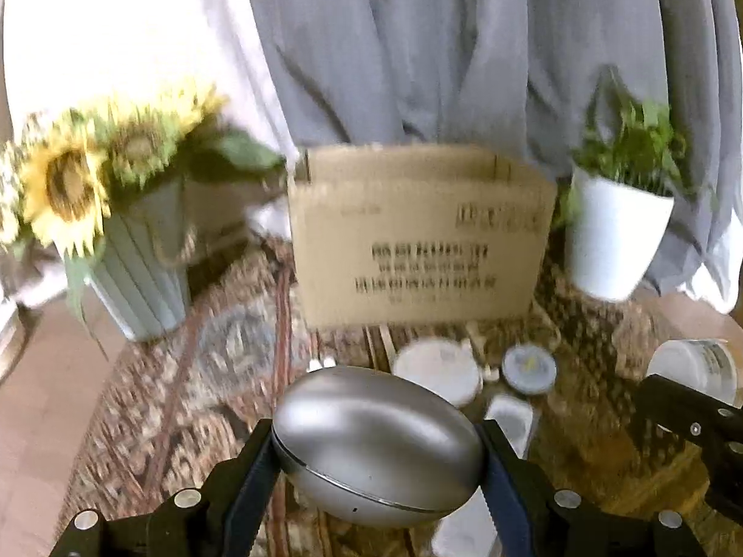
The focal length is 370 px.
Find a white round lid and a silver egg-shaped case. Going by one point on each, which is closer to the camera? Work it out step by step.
White round lid: at (435, 371), depth ≈ 28.7 cm
Silver egg-shaped case: at (374, 446), depth ≈ 9.2 cm
Depths: 9.2 < 28.7
Closer to the camera: silver egg-shaped case
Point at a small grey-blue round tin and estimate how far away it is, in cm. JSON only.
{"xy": [530, 367], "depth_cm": 30.5}
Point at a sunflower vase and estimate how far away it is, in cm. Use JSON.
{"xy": [138, 259], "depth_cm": 29.8}
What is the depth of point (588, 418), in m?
0.278
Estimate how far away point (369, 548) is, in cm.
20.6
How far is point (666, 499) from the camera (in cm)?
20.7
